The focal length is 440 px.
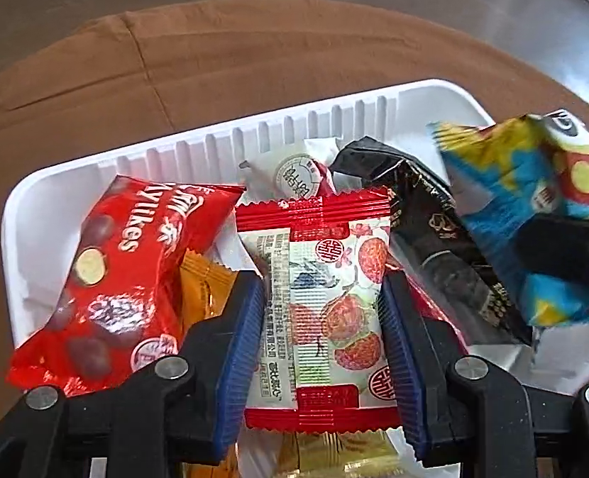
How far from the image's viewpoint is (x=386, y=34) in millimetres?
351

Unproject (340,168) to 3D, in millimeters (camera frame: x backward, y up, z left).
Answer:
(-227, 37, -24)

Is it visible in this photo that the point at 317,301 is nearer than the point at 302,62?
Yes

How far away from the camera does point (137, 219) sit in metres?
0.180

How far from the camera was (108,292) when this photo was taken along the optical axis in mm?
157

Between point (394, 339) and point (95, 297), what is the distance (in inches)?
4.46

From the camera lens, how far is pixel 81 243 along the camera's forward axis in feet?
0.562

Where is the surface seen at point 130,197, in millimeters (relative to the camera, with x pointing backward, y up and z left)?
(-191, 17, 74)

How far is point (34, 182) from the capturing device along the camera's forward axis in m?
0.200

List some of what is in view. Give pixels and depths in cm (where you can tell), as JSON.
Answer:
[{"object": "red chocolate-ball bag", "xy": [121, 280], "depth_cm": 16.1}, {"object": "blue-and-red panda packet", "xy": [540, 209]}, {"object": "black packet", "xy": [441, 245], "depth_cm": 20.6}, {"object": "white ribbed tray", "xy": [377, 106], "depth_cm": 26.5}]

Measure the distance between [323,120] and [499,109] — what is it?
0.569 ft

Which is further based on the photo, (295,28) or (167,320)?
(295,28)

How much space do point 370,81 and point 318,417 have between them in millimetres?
263

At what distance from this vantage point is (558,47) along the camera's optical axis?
1469 mm

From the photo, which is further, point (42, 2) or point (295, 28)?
point (42, 2)

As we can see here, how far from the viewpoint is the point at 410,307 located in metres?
0.102

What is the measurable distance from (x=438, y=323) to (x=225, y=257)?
0.137 metres

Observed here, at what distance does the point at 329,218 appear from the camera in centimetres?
12.1
